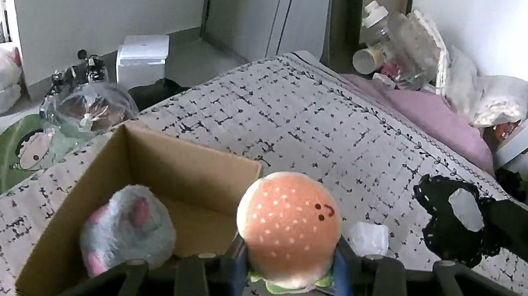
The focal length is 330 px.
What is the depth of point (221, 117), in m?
0.459
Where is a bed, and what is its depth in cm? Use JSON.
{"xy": [339, 134], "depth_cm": 49.1}
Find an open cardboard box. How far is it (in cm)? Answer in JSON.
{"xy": [189, 173], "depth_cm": 31.6}
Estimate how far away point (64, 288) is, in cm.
22.3
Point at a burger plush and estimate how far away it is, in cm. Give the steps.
Location: (288, 222)
Endpoints: (248, 247), (339, 214)
Size in the image = sqrt((339 - 248)^2 + (247 - 214)^2) = 97 px
Physical size ≈ 3.8 cm
Depth = focal length * physical size / size in the image = 330 * 3.8 / 97 = 12.9 cm
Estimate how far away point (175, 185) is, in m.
0.332
